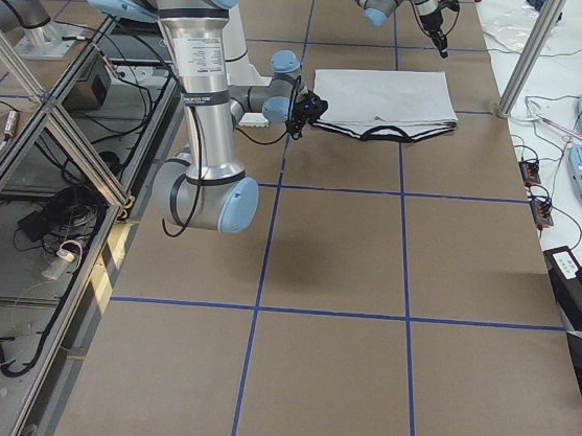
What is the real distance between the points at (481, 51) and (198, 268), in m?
1.455
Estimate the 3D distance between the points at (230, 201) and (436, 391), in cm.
65.1
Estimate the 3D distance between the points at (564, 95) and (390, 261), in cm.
120.4
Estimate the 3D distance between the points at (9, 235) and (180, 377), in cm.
166.9
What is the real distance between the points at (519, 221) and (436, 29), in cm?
72.7
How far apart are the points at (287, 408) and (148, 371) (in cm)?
35.0
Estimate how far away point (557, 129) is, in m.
1.549
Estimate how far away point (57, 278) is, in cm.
184.5
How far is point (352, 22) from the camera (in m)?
1.809
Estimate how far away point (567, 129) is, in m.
1.526
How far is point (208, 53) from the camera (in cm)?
66.5
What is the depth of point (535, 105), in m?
1.631
